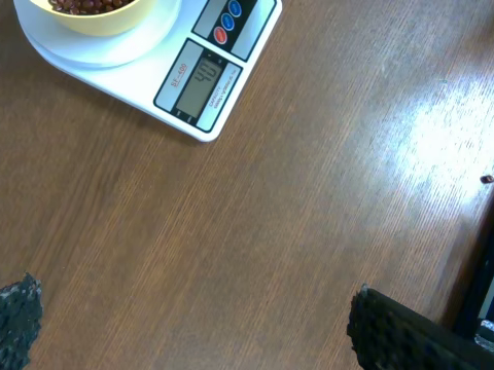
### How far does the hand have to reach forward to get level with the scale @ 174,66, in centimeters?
It's 23.3 cm.

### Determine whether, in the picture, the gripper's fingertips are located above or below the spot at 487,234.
The gripper's fingertips appear below the spot at 487,234 in the picture.

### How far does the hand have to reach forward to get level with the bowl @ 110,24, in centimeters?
It's 19.9 cm.

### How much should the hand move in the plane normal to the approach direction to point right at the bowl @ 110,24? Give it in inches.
Move 2.6 in left and 2.8 in up.

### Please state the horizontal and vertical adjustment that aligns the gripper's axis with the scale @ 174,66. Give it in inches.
You'd move 0.9 in left and 1.5 in up.

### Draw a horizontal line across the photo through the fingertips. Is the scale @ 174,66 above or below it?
The scale @ 174,66 appears above the fingertips in the photo.

